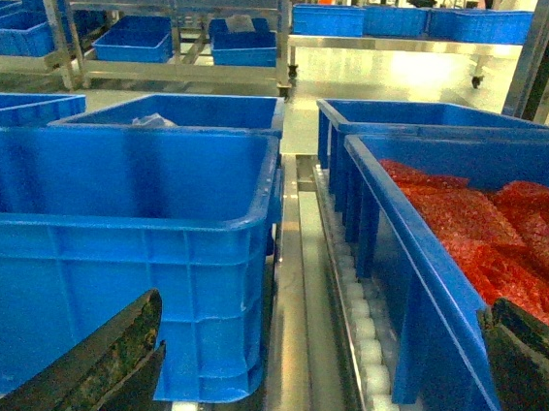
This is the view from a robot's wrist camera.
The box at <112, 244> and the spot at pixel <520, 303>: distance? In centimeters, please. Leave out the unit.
29.9
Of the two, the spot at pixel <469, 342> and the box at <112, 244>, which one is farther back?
box at <112, 244>
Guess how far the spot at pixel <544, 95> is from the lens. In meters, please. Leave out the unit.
0.898
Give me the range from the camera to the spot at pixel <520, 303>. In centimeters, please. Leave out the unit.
28.6
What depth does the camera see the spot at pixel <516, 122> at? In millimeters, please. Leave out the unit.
712
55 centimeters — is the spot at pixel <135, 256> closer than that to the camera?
yep
